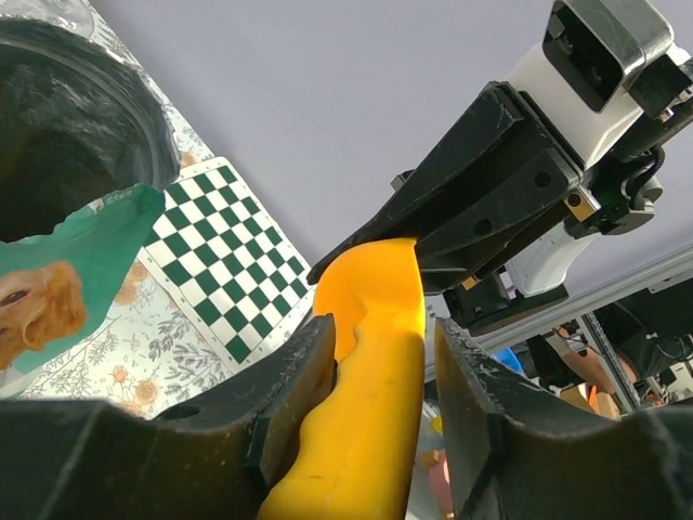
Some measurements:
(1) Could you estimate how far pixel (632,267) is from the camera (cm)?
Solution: 82.8 cm
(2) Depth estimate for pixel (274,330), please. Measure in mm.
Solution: 826 mm
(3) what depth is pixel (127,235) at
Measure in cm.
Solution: 27.8 cm
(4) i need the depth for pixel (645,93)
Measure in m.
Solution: 0.175 m
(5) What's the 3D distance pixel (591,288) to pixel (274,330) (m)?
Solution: 0.609 m
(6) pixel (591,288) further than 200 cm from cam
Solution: Nope
